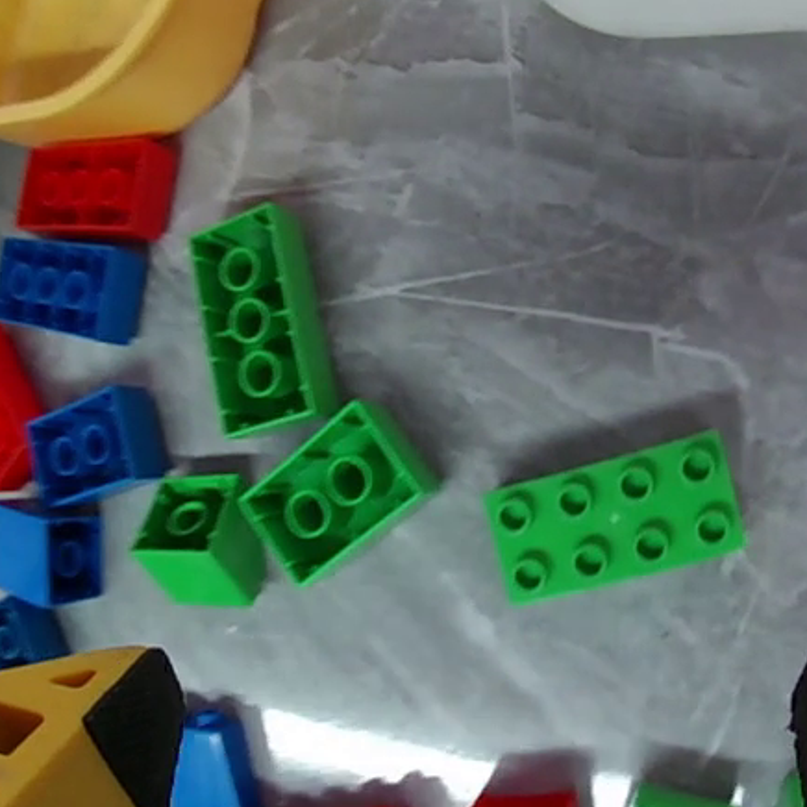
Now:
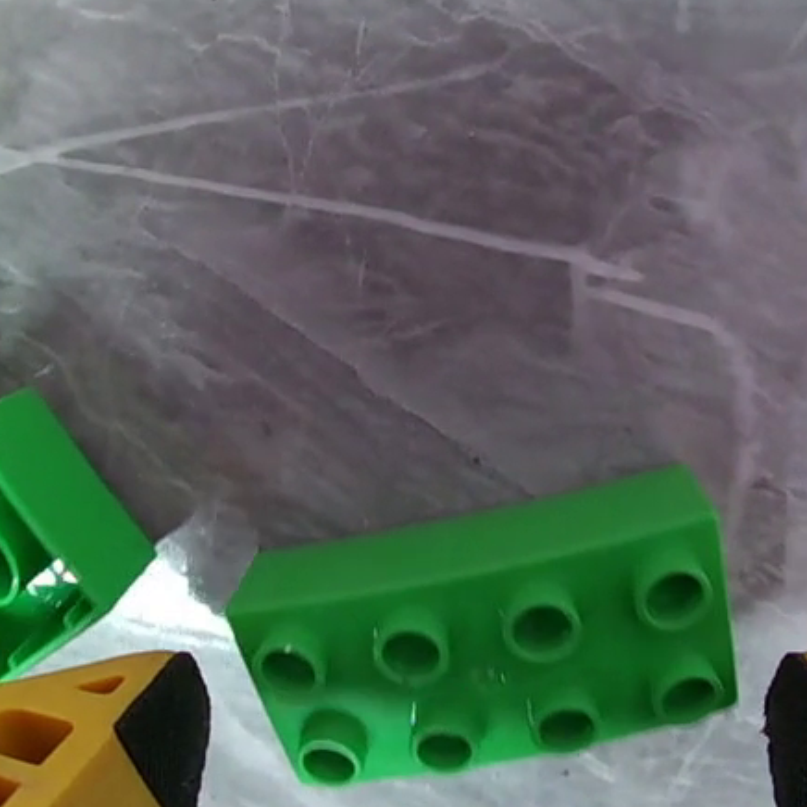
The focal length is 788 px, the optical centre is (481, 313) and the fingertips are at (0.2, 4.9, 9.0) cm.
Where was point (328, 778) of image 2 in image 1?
[529, 587]
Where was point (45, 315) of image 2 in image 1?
[386, 370]
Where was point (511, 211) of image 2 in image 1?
[621, 310]
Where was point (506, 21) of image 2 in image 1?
[614, 222]
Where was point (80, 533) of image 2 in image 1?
[410, 464]
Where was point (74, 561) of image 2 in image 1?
[410, 473]
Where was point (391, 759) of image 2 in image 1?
[561, 576]
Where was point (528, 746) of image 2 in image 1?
[634, 565]
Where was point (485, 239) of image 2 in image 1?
[610, 323]
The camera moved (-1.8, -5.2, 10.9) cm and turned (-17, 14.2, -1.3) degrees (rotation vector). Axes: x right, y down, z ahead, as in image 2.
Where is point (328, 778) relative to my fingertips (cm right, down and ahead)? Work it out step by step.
In image 1: (529, 587)
Lens distortion: too large to triangulate
Depth: about 9.0 cm
Right of the camera: about -2.1 cm
Down from the camera: about 6.3 cm
Offset = (right, down, depth) - fingertips = (-2.1, 6.3, 9.0) - (0.2, 4.9, 9.0) = (-2.3, 1.4, 0.0) cm
Between the fingers? maybe
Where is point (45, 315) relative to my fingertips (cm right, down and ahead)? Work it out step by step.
In image 1: (386, 370)
Lens distortion: small
With the camera's turn undone = (386, 370) rotated by (17, -14.2, 1.3) degrees = (172, 123)
Parallax in y = 123 - 315 = -192 px
Pixels from centre = 123 - 313 = -190 px
Depth = (focal length * move down - pixels from centre * move ahead) / parallax = (788 * (-5.2) - (-190) * 10.9) / (-192) = (-4097.6 - (-2071)) / (-192) = -2026.6 / (-192) = 10.6 cm
Right of the camera: about -6.7 cm
Down from the camera: about 0.0 cm
Offset = (right, down, depth) - fingertips = (-6.7, 0.0, 10.6) - (0.2, 4.9, 9.0) = (-6.9, -4.9, 1.6) cm
Between the fingers? no
